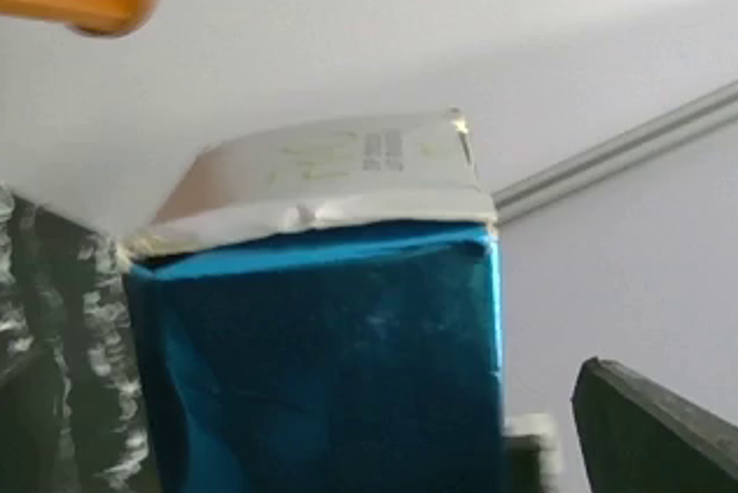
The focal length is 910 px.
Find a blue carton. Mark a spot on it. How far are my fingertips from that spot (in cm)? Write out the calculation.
Where the fingertips would meet: pixel (316, 381), depth ≈ 14.9 cm
Blue carton: pixel (316, 330), depth ≈ 10.7 cm
Ahead = object depth - fingertip depth = 10.7 - 14.9 = -4.2 cm
Right of the fingertips ≈ 0.1 cm
Down from the fingertips ≈ -1.1 cm
Total distance = √(ahead² + right² + down²) = √((-4.2)² + 0.1² + (-1.1)²) = 4.3 cm
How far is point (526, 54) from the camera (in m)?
0.77
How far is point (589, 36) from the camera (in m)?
0.76
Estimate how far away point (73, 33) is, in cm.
60.3
